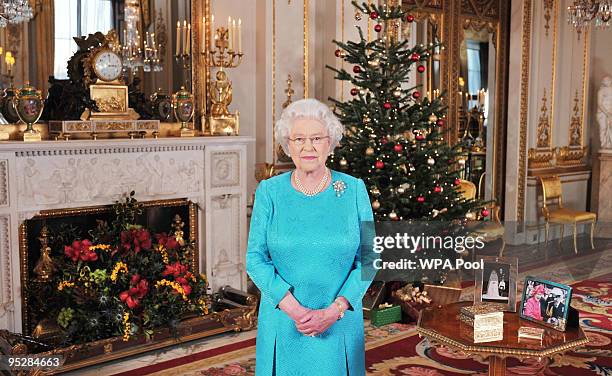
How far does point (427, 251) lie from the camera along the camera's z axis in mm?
6523

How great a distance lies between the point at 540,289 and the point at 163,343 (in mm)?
2647

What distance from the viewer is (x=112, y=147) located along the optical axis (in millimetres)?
5219

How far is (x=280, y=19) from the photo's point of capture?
21.7ft

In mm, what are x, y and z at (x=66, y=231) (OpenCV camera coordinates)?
(-1628, 296, 5168)

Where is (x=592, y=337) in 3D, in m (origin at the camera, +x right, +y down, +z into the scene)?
(2.09, 1.09, 5.54)

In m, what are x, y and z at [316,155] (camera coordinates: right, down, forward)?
(0.04, -0.12, 2.86)

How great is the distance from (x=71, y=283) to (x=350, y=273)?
258cm

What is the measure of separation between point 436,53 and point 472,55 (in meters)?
0.75

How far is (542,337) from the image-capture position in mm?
3342

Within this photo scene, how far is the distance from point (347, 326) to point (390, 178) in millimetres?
3112

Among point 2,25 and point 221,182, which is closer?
point 2,25

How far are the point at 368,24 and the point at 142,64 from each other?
2.49m

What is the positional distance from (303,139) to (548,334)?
149 centimetres

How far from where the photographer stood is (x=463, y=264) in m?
7.39

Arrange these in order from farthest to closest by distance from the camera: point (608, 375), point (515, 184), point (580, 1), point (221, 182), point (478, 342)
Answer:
point (515, 184)
point (580, 1)
point (221, 182)
point (608, 375)
point (478, 342)

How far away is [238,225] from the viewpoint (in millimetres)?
6059

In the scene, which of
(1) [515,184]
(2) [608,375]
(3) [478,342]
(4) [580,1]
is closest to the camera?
(3) [478,342]

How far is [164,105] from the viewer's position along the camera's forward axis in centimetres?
586

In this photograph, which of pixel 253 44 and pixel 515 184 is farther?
pixel 515 184

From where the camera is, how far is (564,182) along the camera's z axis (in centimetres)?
996

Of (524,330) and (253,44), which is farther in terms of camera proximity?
(253,44)

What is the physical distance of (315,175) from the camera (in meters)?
2.89
